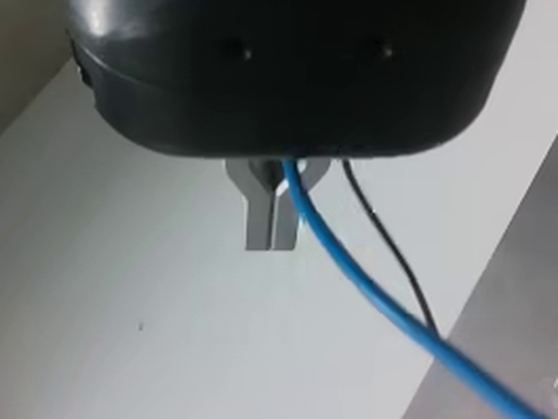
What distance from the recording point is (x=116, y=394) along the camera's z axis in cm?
125.4

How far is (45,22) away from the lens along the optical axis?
2256mm

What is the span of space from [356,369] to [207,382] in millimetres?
289

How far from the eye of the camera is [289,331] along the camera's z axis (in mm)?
1168

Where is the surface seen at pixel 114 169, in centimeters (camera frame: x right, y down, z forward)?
(-45.9, -11.2, 175.9)

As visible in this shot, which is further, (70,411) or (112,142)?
(112,142)

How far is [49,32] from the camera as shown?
2.274m

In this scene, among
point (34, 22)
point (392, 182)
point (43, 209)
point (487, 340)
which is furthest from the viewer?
point (34, 22)

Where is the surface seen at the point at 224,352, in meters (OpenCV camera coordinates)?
(-0.104, 0.271, 1.205)

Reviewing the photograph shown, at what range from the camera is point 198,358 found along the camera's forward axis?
122.0cm

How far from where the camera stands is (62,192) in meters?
1.805

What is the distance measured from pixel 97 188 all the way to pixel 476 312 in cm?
154.4

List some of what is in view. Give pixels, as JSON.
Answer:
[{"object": "blue cable", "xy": [386, 308]}]

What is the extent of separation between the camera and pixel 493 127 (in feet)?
4.099

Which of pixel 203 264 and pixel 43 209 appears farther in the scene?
pixel 43 209

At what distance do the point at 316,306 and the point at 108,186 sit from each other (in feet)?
2.641

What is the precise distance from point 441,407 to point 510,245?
0.303 ft

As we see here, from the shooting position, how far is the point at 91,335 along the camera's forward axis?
1.387 m
